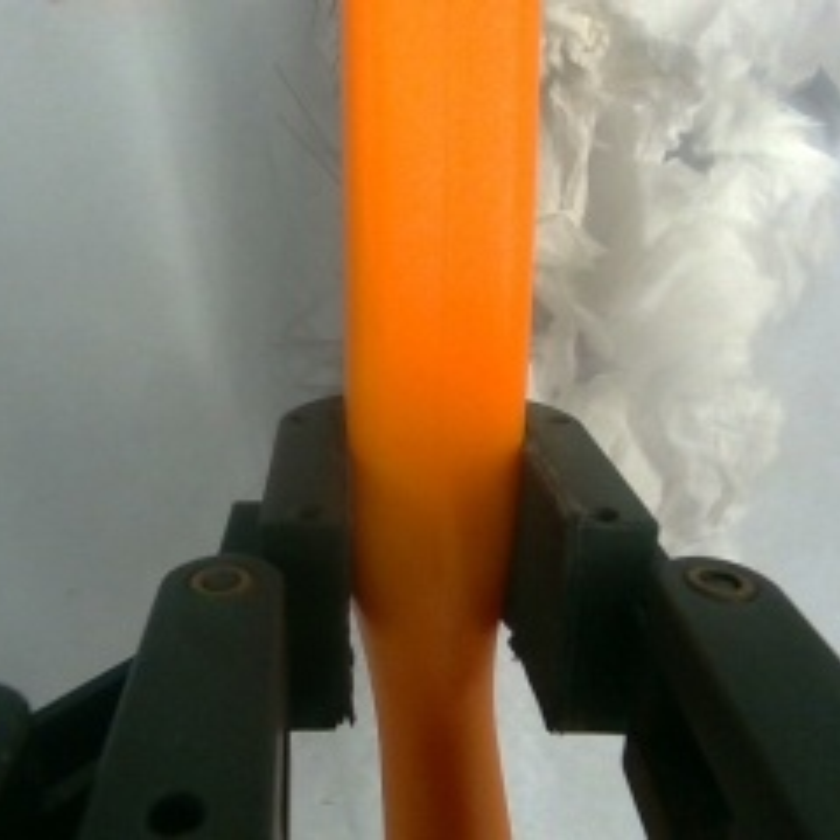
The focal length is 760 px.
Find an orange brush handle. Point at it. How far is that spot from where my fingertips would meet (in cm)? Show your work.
Where the fingertips would meet: at (415, 477), depth ~ 11.2 cm
Orange brush handle: at (442, 54), depth ~ 7.9 cm
Forward = object depth - fingertip depth = 7.9 - 11.2 = -3.3 cm
Right of the fingertips ~ 0.0 cm
Down from the fingertips ~ -4.6 cm
Straight-line distance = sqrt(forward**2 + right**2 + down**2) = sqrt((-3.3)**2 + 0.0**2 + (-4.6)**2) = 5.7 cm
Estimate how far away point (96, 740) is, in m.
0.068
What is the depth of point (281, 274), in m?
0.154
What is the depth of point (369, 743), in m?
0.165
